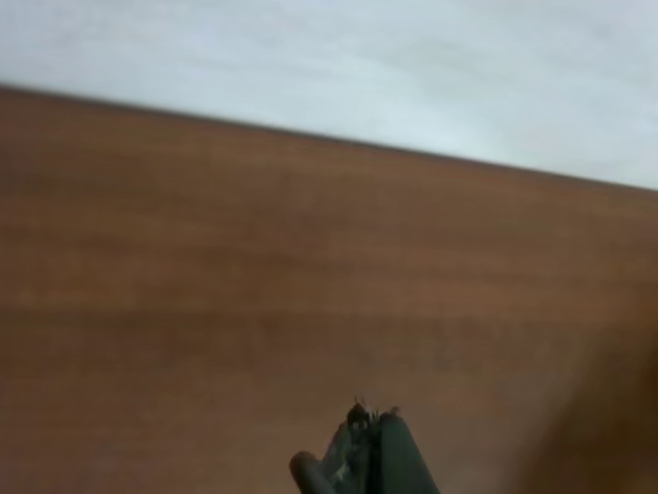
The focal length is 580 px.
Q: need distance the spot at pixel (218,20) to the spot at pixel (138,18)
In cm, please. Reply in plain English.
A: The distance from the spot at pixel (218,20) to the spot at pixel (138,18) is 4.7 centimeters.
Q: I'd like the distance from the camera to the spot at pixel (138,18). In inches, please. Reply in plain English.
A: From the lens, the spot at pixel (138,18) is about 14.0 inches away.
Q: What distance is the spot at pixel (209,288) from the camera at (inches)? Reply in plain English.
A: Relative to the camera, the spot at pixel (209,288) sits at a depth of 16.7 inches.
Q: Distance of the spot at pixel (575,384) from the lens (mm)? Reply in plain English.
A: The depth of the spot at pixel (575,384) is 511 millimeters.
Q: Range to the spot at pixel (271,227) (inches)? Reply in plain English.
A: Measured from the camera, the spot at pixel (271,227) is 17.8 inches away.
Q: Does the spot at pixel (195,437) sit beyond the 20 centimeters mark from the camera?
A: Yes.
